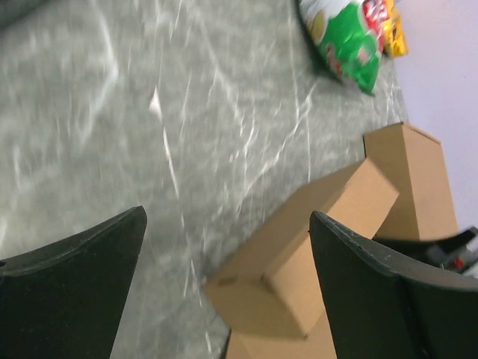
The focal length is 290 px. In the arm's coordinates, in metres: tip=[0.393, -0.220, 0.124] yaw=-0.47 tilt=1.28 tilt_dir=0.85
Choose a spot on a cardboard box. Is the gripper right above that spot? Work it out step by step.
Cardboard box: at (264, 292)
Spot straight below the gripper: (143, 236)
Gap right in the picture ≈ 0.052 m
Gap up in the picture ≈ -0.038 m
Picture right, in the arm's axes = (cos(yaw), sin(yaw)) = (cos(-0.47), sin(-0.47)) = (0.892, -0.453)
Picture up, in the arm's axes = (-sin(yaw), cos(yaw)) = (0.453, 0.892)
Move = gap right × picture right + gap up × picture up = 0.052 × (0.892, -0.453) + (-0.038) × (0.453, 0.892) = (0.029, -0.057) m
New position = tip + move = (0.393, -0.220) + (0.029, -0.057) = (0.422, -0.277) m
Distance to move = √(0.029² + (-0.057)²) = 0.064 m
Lined up (within 0.02 m)? 0.064 ≥ 0.02, so no
